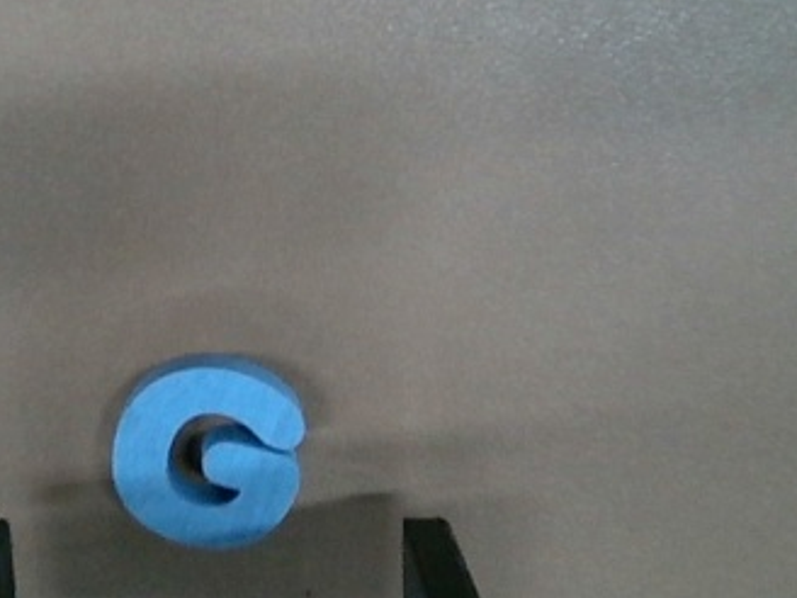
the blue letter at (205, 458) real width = 3.0 centimetres.
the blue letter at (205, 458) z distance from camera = 15.1 centimetres.
